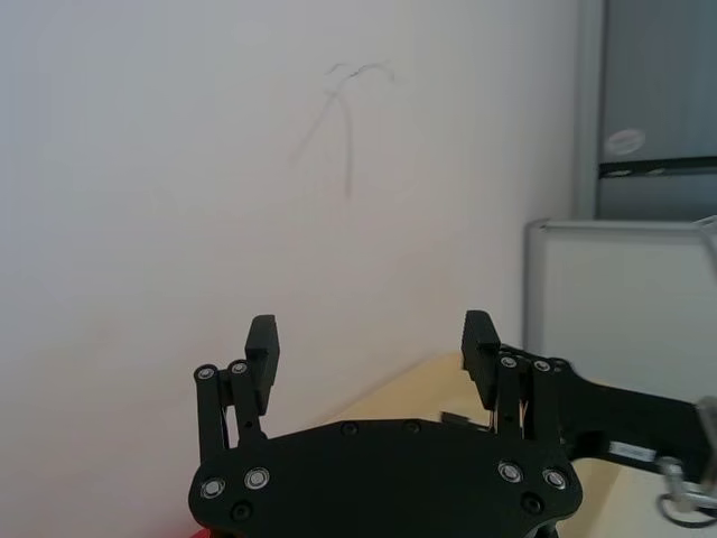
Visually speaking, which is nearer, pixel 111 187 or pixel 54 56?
pixel 54 56

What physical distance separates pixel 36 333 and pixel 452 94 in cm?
50.0

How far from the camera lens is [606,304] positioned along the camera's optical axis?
72.8cm

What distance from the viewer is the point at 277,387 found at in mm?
432

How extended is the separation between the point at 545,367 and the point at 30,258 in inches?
11.46

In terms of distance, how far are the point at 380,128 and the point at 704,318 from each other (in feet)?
1.862

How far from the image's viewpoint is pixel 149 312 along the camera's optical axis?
1.071 feet

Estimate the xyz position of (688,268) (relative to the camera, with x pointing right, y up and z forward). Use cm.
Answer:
(48.9, 0.3, 64.5)

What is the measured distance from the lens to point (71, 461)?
298 millimetres

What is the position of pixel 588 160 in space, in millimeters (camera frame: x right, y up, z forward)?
(479, 227, 907)

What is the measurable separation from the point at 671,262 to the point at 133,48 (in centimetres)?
73.4

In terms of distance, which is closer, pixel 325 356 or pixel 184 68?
pixel 184 68

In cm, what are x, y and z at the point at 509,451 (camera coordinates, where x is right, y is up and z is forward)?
(3.9, -4.6, 11.1)

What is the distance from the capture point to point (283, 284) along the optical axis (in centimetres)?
41.7

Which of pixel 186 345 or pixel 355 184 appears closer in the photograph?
pixel 186 345

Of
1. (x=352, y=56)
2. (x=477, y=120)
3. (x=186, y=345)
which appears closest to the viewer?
(x=186, y=345)

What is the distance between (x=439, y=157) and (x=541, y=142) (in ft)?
1.055

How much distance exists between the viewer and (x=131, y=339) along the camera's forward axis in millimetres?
319

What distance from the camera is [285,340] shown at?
431mm

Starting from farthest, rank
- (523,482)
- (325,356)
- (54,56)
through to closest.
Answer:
(325,356)
(54,56)
(523,482)

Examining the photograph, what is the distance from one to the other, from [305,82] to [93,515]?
37.8 centimetres

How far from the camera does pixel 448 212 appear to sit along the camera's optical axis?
1.932 ft

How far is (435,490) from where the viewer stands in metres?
0.103
